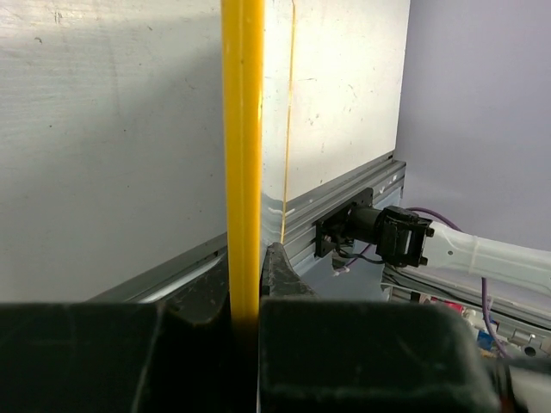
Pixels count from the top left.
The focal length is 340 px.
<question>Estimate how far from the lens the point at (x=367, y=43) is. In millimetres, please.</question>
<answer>540 millimetres</answer>
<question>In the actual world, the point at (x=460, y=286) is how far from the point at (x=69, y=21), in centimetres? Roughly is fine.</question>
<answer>88 centimetres</answer>
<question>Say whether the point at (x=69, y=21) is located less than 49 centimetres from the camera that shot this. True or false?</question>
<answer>true</answer>
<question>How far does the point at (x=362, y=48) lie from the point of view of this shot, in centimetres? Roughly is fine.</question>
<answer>53 centimetres</answer>
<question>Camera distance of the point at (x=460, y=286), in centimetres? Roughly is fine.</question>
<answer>80 centimetres</answer>
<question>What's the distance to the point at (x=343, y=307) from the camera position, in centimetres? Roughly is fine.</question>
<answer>3 centimetres</answer>
